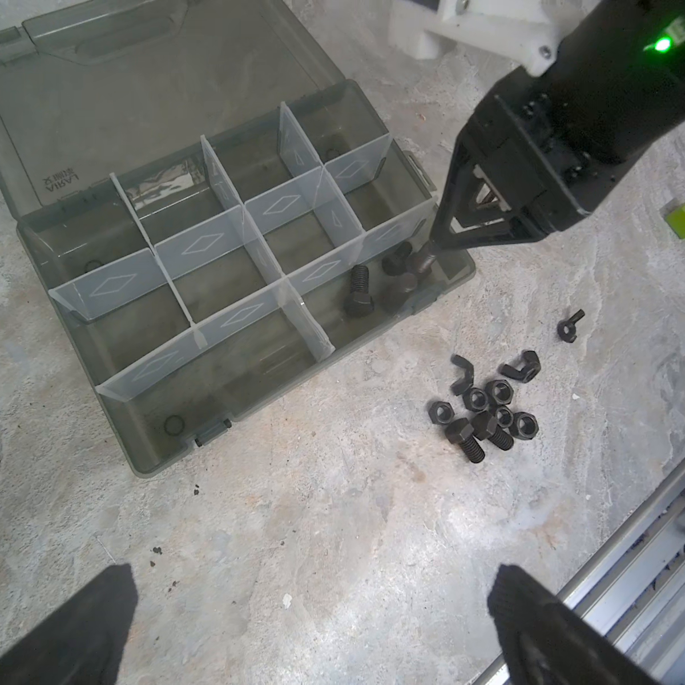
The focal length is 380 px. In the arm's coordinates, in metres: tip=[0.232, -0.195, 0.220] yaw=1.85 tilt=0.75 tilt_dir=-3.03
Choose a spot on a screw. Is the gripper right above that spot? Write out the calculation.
Screw: pixel (459, 431)
Where the gripper would land: (276, 506)
Offset right in the image ≈ 0.145 m
Offset up in the image ≈ 0.052 m
Image right, in the arm's axes = (cos(yaw), sin(yaw)) = (cos(1.85), sin(1.85)) = (-0.276, 0.961)
Image up, in the arm's axes = (-sin(yaw), cos(yaw)) = (-0.961, -0.276)
Move = offset right × image right + offset up × image up = 0.145 × (-0.276, 0.961) + 0.052 × (-0.961, -0.276) = (-0.090, 0.125) m
Target = tip + move = (0.232, -0.195) + (-0.090, 0.125) = (0.142, -0.070) m
Distance to move = √((-0.090)² + 0.125²) = 0.154 m
Lined up (within 0.02 m)? 0.154 ≥ 0.02, so no
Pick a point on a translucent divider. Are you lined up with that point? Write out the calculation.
Translucent divider: pixel (353, 169)
Where the gripper would land: (276, 506)
Offset right in the image ≈ 0.058 m
Offset up in the image ≈ 0.262 m
Image right, in the arm's axes = (cos(yaw), sin(yaw)) = (cos(1.85), sin(1.85)) = (-0.276, 0.961)
Image up, in the arm's axes = (-sin(yaw), cos(yaw)) = (-0.961, -0.276)
Move = offset right × image right + offset up × image up = 0.058 × (-0.276, 0.961) + 0.262 × (-0.961, -0.276) = (-0.268, -0.017) m
Target = tip + move = (0.232, -0.195) + (-0.268, -0.017) = (-0.036, -0.212) m
Distance to move = √((-0.268)² + (-0.017)²) = 0.269 m
Lined up (within 0.02 m)? 0.269 ≥ 0.02, so no
